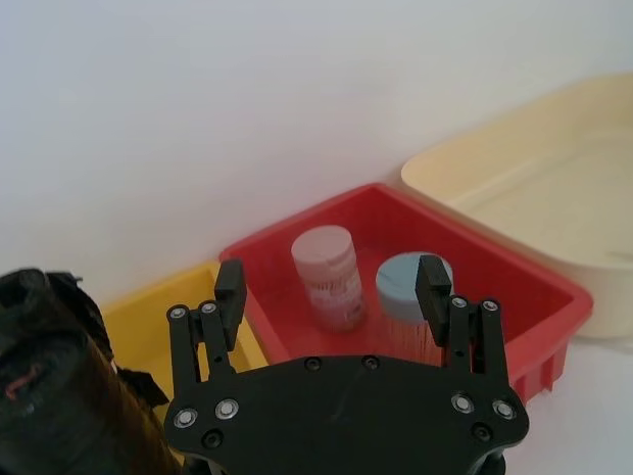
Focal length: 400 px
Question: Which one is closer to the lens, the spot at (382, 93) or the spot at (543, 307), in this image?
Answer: That's the spot at (543, 307).

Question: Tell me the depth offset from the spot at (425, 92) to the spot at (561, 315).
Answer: Depth difference is -19.9 cm.

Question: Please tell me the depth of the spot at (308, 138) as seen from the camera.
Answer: About 39.0 cm.

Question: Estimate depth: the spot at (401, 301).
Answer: The spot at (401, 301) sits about 26.0 cm away.

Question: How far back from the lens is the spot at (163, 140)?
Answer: Roughly 32.6 cm from the viewpoint.

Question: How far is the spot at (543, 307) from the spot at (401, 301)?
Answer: Somewhere around 10.3 cm.

